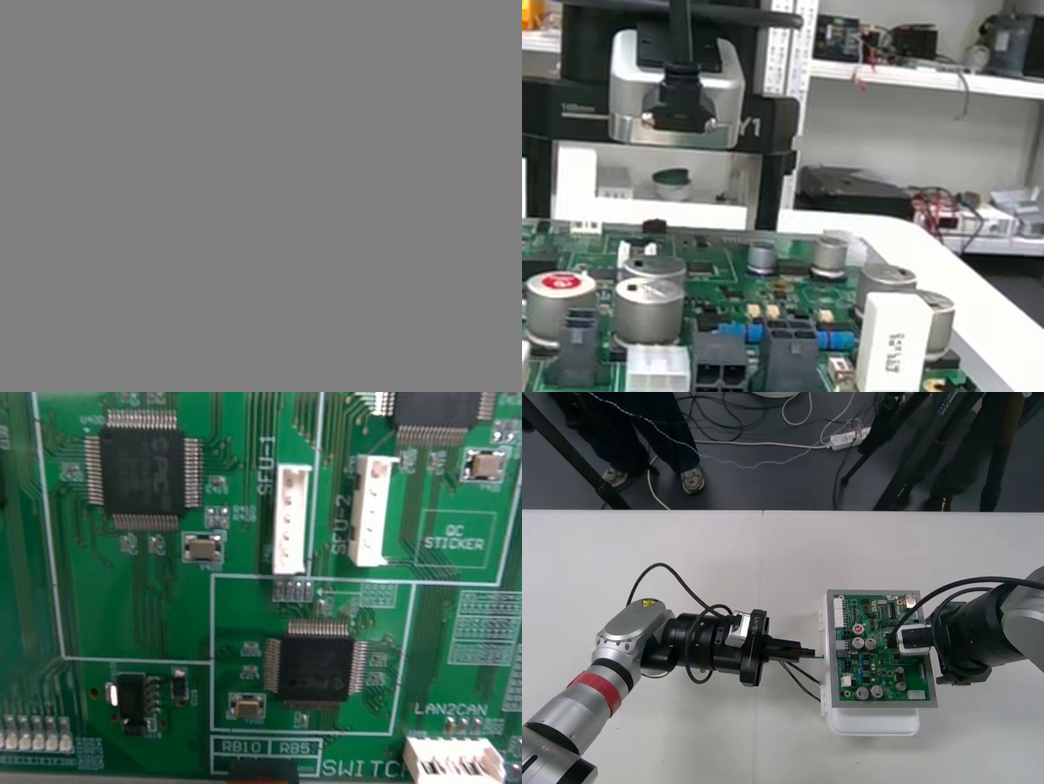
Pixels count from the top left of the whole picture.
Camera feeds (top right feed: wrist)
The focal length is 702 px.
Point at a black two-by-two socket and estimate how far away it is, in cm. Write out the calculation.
Pixel: (720, 364)
Edges: (692, 367), (747, 367)
Span in pixels = 747 - 692 = 55 px
Physical span: about 1.3 cm
Depth = focal length * physical span / span in pixels = 702 * 1.3 / 55 = 16.6 cm
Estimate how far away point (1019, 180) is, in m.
3.020
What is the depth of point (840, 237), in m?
0.288
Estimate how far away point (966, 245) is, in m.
2.685
